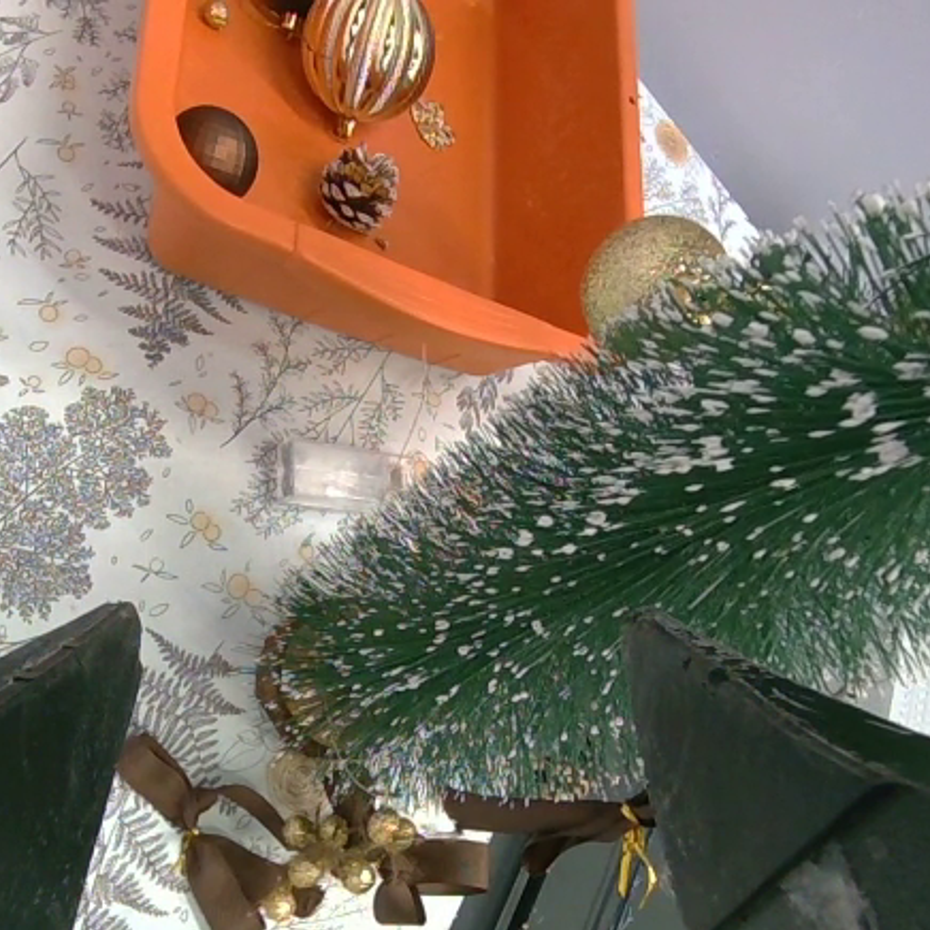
Seen by the camera, which item is not farther left, the gold ball at (651, 250) or the striped gold bauble at (367, 47)?
a) the striped gold bauble
b) the gold ball
Answer: b
For the tree at (813, 470) to come late in a sideways sweep across the picture, which side should the sweep start on, right or left?
a) left
b) right
Answer: a
Wiping the photo from its right edge toward its left edge, which gets reached sooner, the striped gold bauble at (367, 47) or the tree at (813, 470)?
a) the striped gold bauble
b) the tree
Answer: b
Which way, left or right, should you tell someone standing behind the camera and facing the same way to turn so the gold ball at (651, 250) is straight ahead?
a) left
b) right
Answer: b
